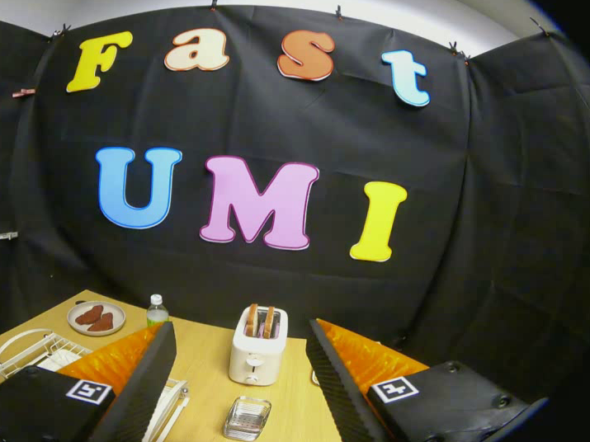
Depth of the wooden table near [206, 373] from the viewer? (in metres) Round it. 0.58
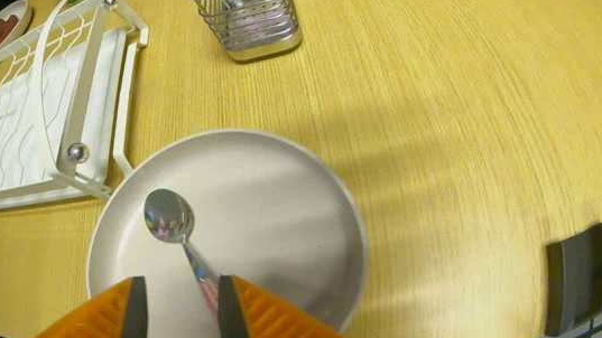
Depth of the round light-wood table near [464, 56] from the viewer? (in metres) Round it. 0.26
